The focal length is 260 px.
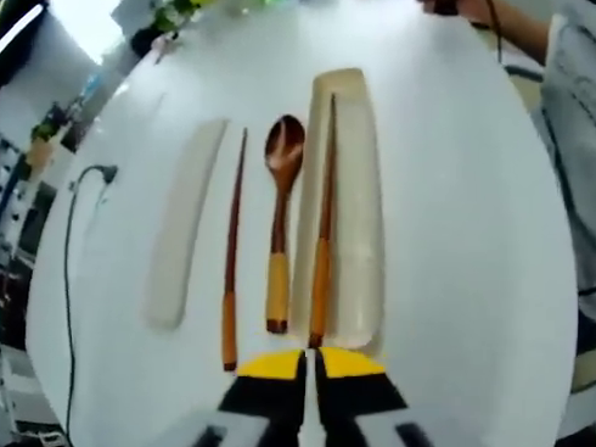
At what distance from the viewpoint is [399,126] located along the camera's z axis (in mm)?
197

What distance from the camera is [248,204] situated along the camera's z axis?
218 millimetres

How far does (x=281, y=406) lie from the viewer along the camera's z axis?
0.067 metres

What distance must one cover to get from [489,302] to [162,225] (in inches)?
11.84

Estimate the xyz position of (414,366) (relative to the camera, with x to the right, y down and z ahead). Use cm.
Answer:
(6.9, 8.5, 12.4)

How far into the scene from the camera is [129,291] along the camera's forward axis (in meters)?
0.234

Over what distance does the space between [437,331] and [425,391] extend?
3.9cm

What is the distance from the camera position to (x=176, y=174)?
27.6 centimetres

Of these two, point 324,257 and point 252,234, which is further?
point 252,234

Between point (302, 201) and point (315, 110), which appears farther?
point (315, 110)

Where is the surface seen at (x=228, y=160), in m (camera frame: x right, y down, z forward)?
(-0.073, -0.066, 0.253)

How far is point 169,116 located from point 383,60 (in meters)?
0.341

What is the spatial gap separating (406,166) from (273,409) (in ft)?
0.589

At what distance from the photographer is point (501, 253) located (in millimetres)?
128

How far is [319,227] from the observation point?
7.11 inches

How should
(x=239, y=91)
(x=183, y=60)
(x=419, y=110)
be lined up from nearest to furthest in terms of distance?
(x=419, y=110), (x=239, y=91), (x=183, y=60)

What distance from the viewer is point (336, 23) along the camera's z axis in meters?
0.329

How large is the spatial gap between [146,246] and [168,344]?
114 millimetres

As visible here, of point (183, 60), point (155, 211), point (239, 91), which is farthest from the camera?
point (183, 60)

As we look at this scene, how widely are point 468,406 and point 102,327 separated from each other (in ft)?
1.253

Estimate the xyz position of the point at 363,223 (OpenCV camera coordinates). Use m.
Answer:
(0.045, 0.000, 0.171)

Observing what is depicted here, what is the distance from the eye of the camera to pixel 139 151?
1.175 feet

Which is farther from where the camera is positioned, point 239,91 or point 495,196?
point 239,91
